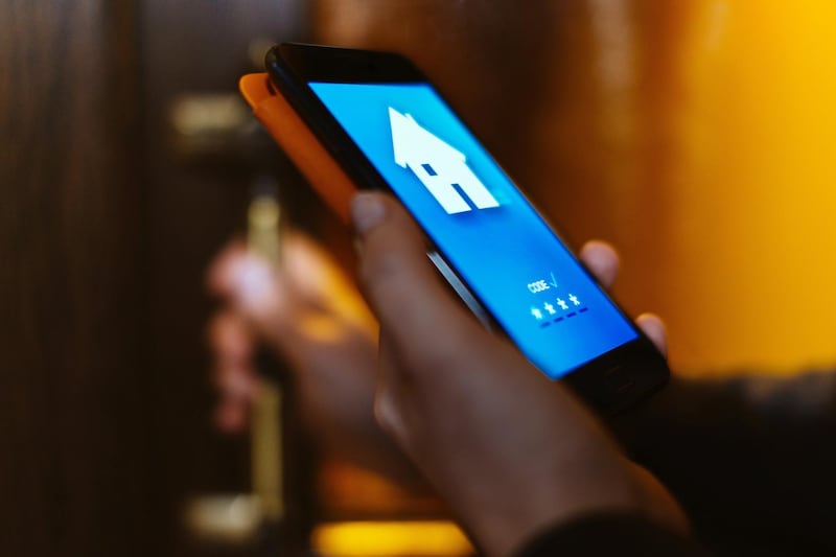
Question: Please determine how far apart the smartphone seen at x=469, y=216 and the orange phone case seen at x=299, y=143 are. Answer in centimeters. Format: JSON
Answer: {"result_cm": 6.1}

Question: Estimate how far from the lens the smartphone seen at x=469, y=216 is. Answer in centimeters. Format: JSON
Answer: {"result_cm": 42.5}

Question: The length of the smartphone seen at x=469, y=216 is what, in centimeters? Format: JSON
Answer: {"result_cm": 14.7}

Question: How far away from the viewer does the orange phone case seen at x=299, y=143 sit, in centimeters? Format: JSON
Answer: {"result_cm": 39.2}

